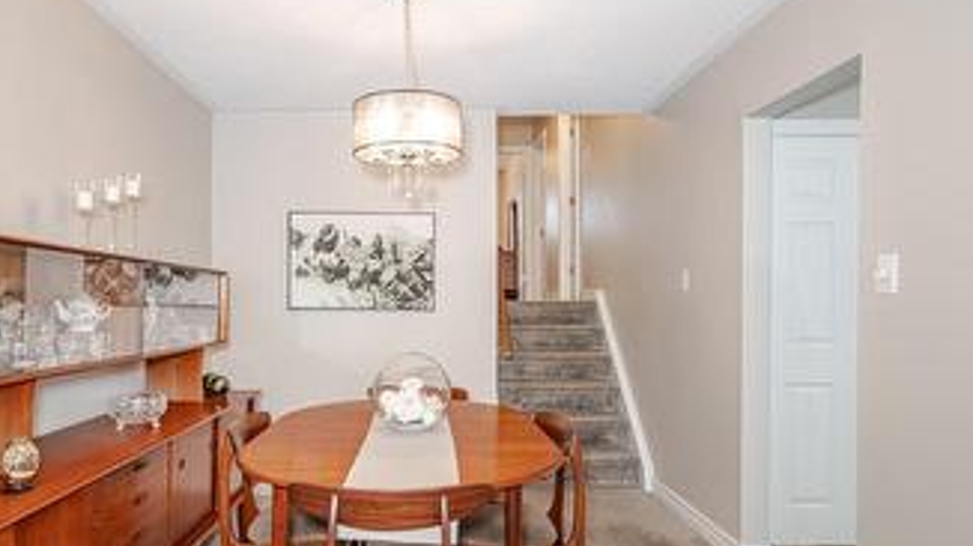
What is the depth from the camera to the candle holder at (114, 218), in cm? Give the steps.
Edges: (111, 176), (118, 250)
True size across the view ≈ 32.4 cm
Size in pixels = √((118 - 111)² + (250 - 176)²) = 74 px
Focal length ≈ 640 px
Distance = focal length × true size / size in pixels = 640 × 32.4 / 74 = 280.2 cm
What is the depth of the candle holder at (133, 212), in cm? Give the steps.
Edges: (133, 174), (136, 250)
True size across the view ≈ 37.3 cm
Size in pixels = √((136 - 133)² + (250 - 174)²) = 76 px
Distance = focal length × true size / size in pixels = 640 × 37.3 / 76 = 314.1 cm
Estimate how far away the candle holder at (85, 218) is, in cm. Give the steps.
Edges: (84, 181), (84, 246)
True size across the view ≈ 26.1 cm
Size in pixels = 246 - 181 = 65 px
Distance = focal length × true size / size in pixels = 640 × 26.1 / 65 = 257.0 cm
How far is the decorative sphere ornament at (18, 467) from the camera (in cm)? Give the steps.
Edges: (20, 436), (20, 490)
True size across the view ≈ 14.1 cm
Size in pixels = 490 - 436 = 54 px
Distance = focal length × true size / size in pixels = 640 × 14.1 / 54 = 167.1 cm
